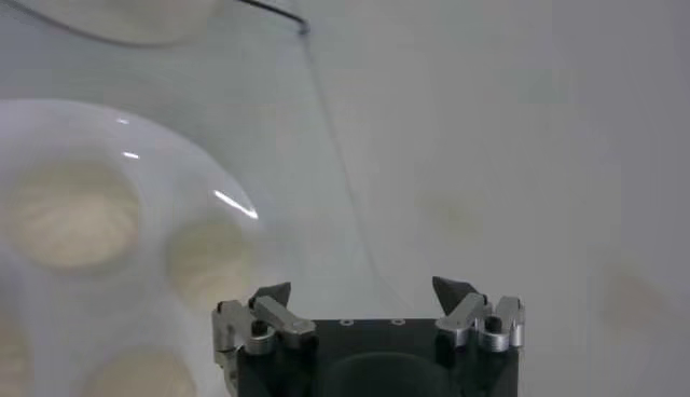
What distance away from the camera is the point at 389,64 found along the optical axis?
525mm

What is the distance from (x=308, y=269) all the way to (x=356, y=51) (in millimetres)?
344

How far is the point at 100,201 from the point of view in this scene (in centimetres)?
28.1

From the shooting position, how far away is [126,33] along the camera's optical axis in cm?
32.2

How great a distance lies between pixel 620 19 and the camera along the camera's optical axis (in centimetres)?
37.4

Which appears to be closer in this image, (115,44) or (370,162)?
(115,44)

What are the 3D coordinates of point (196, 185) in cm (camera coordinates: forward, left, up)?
(34.0, 14.5, 1.9)

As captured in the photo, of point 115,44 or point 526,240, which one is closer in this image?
point 115,44

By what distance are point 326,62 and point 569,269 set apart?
1.526 feet

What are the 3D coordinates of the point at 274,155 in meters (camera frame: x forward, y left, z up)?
(0.463, 0.095, 0.064)

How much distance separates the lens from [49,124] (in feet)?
0.832

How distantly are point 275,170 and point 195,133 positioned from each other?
0.360 ft

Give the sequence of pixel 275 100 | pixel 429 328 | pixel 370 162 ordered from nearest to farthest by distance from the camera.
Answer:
pixel 429 328, pixel 275 100, pixel 370 162

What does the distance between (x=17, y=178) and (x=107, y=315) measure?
0.114m

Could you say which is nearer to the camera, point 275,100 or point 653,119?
point 653,119

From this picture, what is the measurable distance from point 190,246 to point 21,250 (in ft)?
0.389

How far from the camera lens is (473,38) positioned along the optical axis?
45.8 centimetres

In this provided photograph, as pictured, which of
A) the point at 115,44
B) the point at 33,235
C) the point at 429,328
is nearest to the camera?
the point at 429,328

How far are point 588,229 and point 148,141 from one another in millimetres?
473

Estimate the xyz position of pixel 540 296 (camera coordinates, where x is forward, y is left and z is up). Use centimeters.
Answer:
(44.7, -24.5, -11.5)

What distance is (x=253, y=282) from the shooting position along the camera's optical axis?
36.9 centimetres

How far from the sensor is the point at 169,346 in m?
0.292

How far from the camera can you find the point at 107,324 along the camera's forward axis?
10.38 inches
